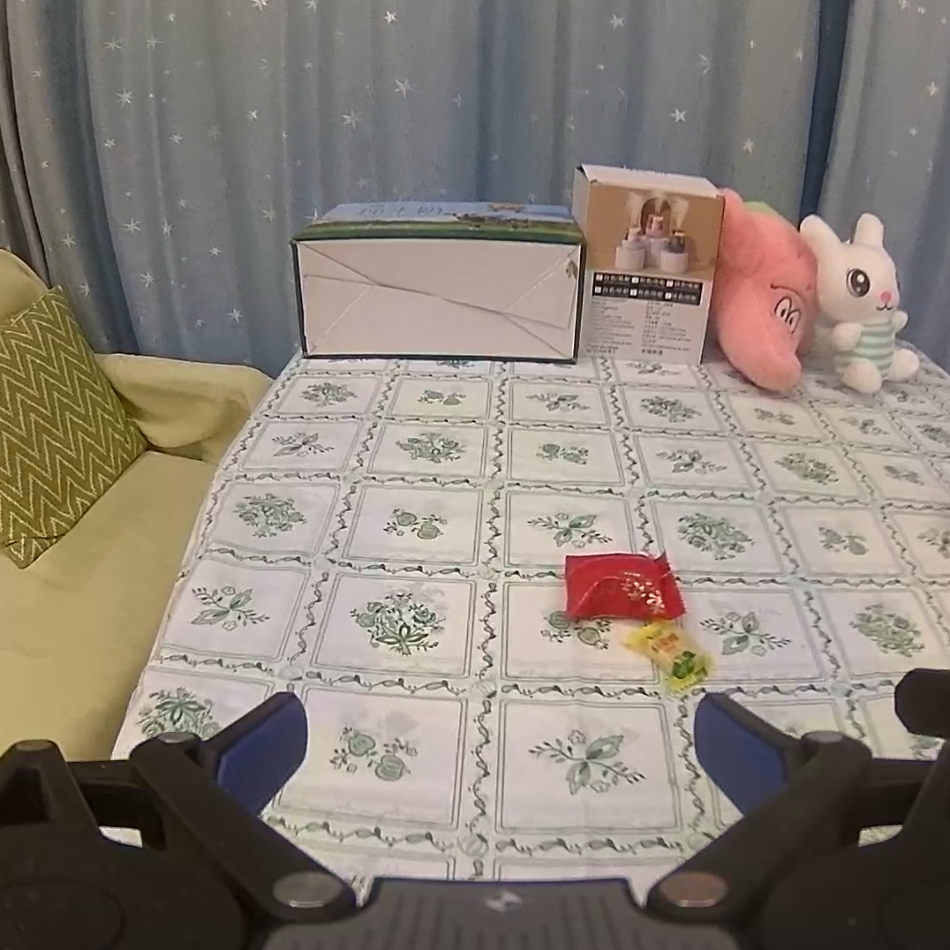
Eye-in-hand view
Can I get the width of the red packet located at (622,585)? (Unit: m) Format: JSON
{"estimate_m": 0.036}
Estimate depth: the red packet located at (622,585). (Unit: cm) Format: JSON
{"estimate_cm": 35.8}
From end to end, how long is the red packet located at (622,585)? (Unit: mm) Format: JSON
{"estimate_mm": 64}
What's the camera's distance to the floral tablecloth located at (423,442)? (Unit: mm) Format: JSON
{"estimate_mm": 504}
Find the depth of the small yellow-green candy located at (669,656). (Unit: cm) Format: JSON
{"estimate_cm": 33.8}
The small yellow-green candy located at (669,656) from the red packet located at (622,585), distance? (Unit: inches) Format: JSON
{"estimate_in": 1.9}
